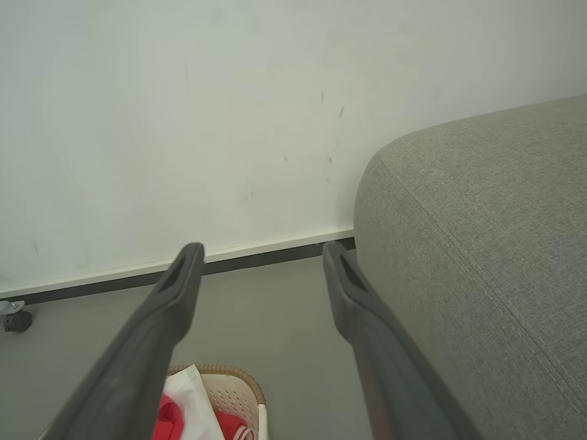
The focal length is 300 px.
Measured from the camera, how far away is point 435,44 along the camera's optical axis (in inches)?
21.24

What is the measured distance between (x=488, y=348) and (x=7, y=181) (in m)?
0.89

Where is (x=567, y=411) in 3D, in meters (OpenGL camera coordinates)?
(0.166, -0.115, -0.169)

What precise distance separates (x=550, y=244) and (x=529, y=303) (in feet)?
0.18

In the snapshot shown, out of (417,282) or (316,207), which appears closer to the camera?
(417,282)

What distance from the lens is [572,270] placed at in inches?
8.41

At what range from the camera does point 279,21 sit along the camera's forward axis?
0.51 meters

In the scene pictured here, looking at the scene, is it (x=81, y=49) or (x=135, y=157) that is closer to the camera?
(x=81, y=49)

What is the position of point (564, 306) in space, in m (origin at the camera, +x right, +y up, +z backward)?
(0.184, -0.059, -0.200)

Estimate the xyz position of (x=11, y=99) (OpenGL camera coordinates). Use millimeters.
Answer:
(-536, 232, -524)

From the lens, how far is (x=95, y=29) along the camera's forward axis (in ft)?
1.59

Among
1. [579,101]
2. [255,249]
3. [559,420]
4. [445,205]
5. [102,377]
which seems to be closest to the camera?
[102,377]

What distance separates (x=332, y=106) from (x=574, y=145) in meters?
0.37

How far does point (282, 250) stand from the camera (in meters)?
0.75

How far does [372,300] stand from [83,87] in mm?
662

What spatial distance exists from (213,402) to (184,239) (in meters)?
0.39

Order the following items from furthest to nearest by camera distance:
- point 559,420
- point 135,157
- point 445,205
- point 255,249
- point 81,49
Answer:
1. point 255,249
2. point 135,157
3. point 81,49
4. point 445,205
5. point 559,420

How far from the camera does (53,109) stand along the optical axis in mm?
541

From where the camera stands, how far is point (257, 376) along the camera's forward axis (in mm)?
534

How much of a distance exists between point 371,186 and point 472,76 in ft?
1.04

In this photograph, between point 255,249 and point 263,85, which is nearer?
point 263,85

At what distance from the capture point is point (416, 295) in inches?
12.50

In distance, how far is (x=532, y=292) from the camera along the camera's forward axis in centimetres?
21.8
